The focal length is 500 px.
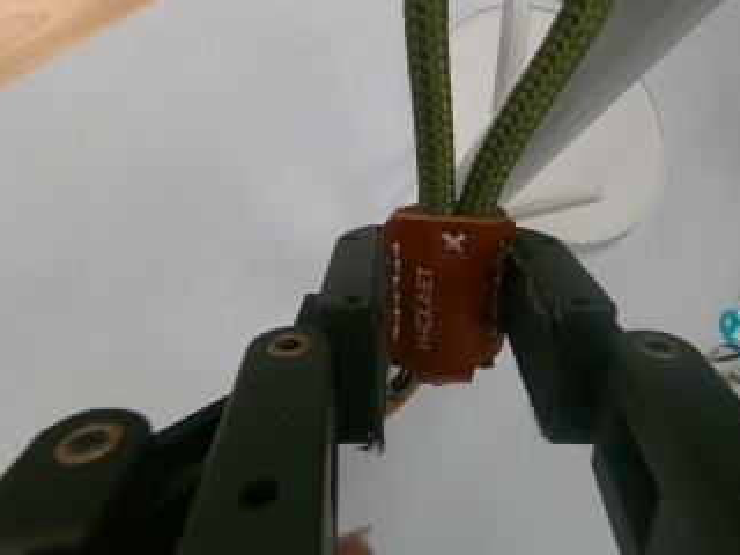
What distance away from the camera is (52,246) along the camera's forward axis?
240 mm

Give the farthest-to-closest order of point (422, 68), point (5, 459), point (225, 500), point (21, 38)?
1. point (21, 38)
2. point (5, 459)
3. point (422, 68)
4. point (225, 500)

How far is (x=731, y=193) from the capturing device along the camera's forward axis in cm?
33.3

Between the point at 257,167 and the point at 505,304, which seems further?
the point at 257,167

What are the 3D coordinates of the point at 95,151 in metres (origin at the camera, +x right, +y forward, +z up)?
(-0.133, 0.255, 0.062)

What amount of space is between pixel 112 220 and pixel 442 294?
0.205 m

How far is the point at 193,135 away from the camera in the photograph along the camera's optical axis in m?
0.267

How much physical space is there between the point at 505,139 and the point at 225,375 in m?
0.191

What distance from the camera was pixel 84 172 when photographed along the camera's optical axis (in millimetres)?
251

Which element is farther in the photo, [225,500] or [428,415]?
[428,415]

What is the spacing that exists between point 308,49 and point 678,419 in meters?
0.290

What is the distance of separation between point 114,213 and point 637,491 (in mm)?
249

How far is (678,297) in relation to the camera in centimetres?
30.1

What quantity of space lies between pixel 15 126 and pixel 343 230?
0.162 metres

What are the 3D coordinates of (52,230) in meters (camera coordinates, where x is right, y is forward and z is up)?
(-0.145, 0.241, 0.022)

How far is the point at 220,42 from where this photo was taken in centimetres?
28.5

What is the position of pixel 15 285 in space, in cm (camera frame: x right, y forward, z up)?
(-15.5, 23.2, -0.4)

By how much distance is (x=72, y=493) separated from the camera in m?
0.054

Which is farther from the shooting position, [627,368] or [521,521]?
[521,521]

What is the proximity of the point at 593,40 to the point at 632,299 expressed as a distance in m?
0.251

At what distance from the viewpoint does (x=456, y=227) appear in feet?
0.310

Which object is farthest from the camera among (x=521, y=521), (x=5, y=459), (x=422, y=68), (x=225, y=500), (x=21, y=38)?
(x=21, y=38)

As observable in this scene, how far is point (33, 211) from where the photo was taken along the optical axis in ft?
0.795
